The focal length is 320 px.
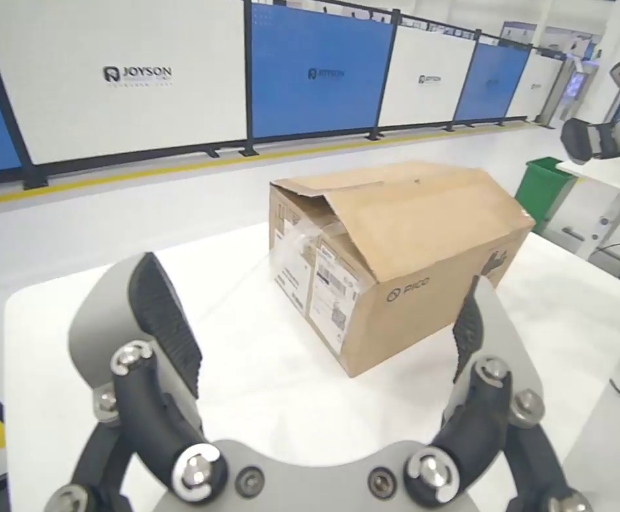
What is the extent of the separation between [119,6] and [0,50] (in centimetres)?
65.5

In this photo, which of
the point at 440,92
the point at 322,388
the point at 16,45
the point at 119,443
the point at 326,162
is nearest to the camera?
the point at 119,443

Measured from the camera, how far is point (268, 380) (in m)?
0.38

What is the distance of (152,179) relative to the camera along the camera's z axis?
2145mm

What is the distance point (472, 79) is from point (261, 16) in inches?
104.45

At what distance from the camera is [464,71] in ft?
11.19

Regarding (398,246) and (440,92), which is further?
(440,92)

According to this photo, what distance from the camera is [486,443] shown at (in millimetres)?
65

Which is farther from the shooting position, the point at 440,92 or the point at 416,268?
the point at 440,92

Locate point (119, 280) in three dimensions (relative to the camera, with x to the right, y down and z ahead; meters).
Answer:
(-0.057, 0.007, 0.093)

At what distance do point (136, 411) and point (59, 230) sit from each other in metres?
2.00

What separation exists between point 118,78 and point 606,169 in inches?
106.18

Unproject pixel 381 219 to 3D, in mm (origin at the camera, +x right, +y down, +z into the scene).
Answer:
(81, -41, 351)

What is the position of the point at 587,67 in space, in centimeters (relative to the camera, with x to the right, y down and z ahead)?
(389.7, -267.1, 405.5)

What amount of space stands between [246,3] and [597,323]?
99.66 inches

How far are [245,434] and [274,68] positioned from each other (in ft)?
8.66

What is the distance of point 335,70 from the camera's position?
266.5 centimetres

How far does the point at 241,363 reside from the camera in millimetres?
400

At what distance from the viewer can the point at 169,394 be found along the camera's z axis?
0.08m

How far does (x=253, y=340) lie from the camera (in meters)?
0.43

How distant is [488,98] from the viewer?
387.8 centimetres

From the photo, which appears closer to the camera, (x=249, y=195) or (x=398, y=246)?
(x=398, y=246)

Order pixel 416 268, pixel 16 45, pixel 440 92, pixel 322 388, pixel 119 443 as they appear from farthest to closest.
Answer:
pixel 440 92 > pixel 16 45 > pixel 322 388 > pixel 416 268 > pixel 119 443
